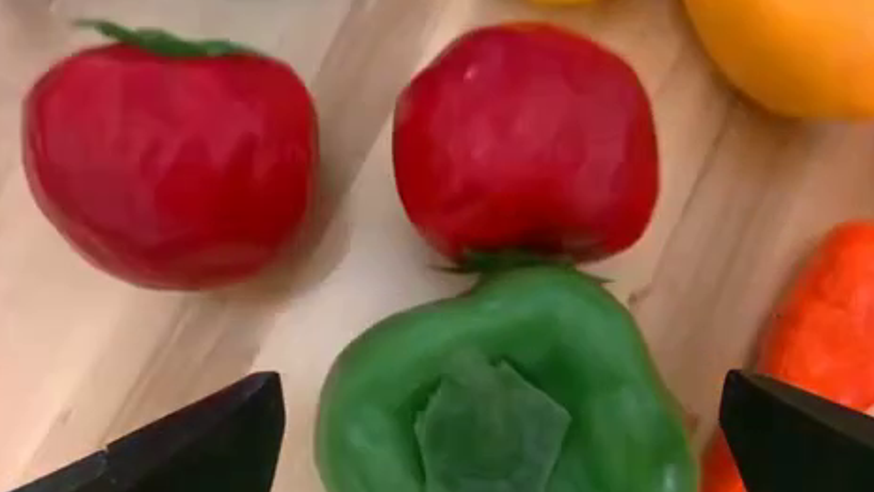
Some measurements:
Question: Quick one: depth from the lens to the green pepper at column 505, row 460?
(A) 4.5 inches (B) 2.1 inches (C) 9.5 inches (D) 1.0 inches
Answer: (A)

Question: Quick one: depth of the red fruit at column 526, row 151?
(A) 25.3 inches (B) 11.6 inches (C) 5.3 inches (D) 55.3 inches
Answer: (C)

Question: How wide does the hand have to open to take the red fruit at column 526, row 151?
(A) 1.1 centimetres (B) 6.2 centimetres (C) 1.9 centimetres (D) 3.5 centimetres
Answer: (B)

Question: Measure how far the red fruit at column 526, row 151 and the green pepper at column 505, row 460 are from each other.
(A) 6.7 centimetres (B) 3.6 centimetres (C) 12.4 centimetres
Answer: (A)

